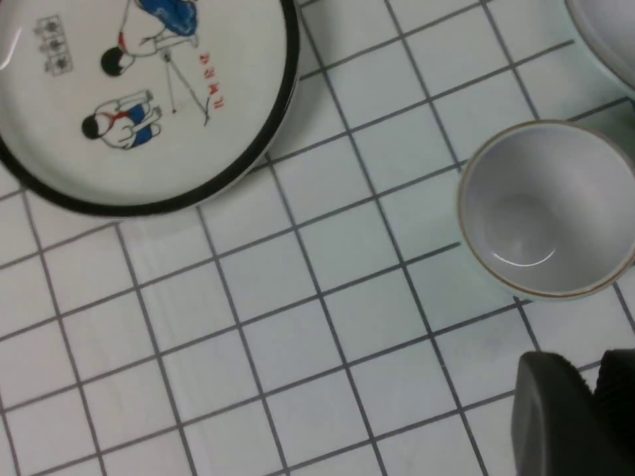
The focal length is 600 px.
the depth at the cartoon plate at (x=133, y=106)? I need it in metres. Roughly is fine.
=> 0.36 m.
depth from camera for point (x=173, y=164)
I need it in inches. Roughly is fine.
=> 14 in.
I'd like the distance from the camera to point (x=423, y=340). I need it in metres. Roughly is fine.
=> 0.32 m.
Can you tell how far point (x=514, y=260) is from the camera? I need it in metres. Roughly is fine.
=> 0.30 m.
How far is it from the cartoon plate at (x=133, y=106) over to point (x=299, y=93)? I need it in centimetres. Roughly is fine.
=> 10 cm.
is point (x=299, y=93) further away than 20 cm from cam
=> Yep.
